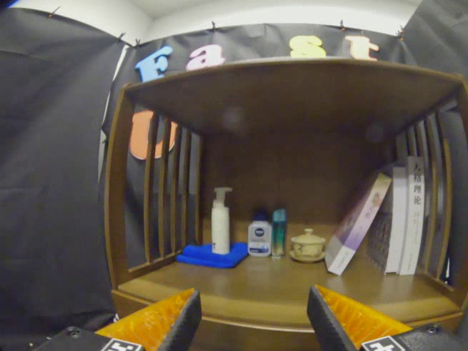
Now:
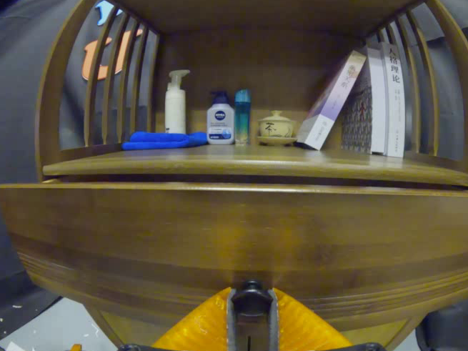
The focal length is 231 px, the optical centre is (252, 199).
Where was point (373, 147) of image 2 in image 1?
[388, 269]
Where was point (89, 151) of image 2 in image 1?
[150, 268]
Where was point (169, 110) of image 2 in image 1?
[215, 226]
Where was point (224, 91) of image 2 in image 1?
[264, 208]
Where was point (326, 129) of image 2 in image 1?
[347, 258]
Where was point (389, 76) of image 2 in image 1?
[410, 198]
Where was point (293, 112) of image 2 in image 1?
[323, 226]
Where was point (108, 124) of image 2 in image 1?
[161, 242]
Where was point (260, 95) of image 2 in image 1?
[295, 209]
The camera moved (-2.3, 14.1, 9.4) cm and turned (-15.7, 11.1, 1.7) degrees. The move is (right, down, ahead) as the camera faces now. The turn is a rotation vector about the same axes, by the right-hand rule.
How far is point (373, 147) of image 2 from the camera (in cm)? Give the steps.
Match in image 1: (388, 269)
Lens distortion: too large to triangulate
Estimated depth ≈ 35.3 cm
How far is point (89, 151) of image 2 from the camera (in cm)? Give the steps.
Match in image 1: (150, 268)
Lens distortion: too large to triangulate
Estimated depth ≈ 28.2 cm
